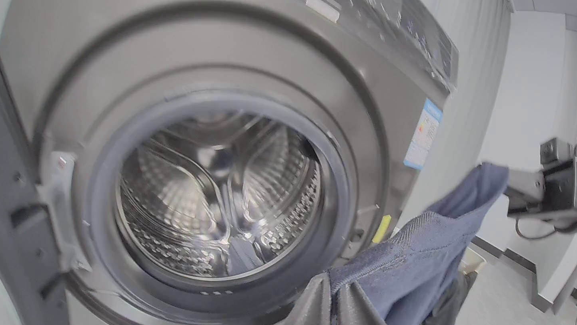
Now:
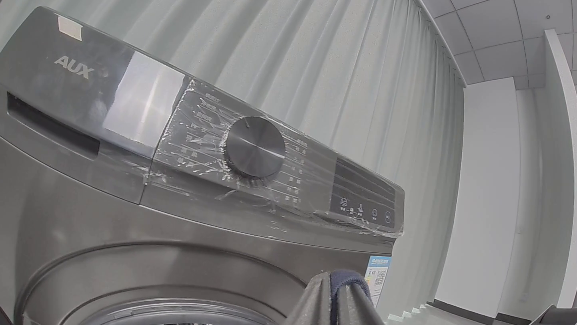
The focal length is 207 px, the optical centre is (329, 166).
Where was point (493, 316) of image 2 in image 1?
[502, 249]
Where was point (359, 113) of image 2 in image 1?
hidden
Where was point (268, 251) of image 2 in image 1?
[342, 44]
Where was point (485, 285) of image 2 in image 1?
[500, 215]
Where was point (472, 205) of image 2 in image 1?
[502, 133]
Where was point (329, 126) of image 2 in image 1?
hidden
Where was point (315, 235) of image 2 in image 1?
[385, 46]
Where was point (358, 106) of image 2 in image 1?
out of view
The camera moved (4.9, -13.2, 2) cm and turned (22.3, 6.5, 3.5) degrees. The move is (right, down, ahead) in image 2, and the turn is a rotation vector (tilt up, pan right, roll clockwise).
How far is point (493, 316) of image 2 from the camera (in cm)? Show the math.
In image 1: (502, 249)
Lens distortion: too large to triangulate
Depth by eye ≈ 144.4 cm
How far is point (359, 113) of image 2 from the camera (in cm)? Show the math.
In image 1: hidden, so can't triangulate
Depth by eye ≈ 110.4 cm
